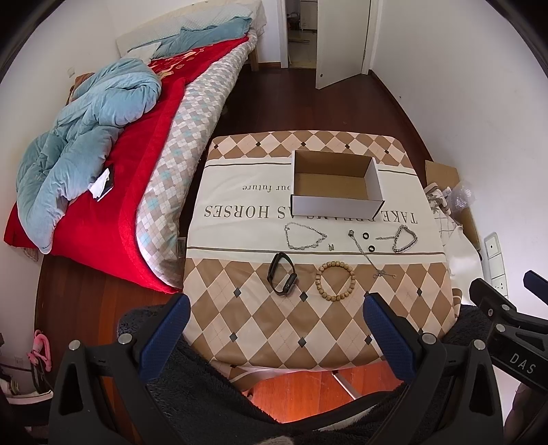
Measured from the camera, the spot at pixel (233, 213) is 0.45 meters away.
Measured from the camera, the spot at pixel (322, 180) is 0.47 meters away.
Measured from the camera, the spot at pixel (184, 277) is 0.39 meters away.
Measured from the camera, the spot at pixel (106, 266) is 0.54 meters away.
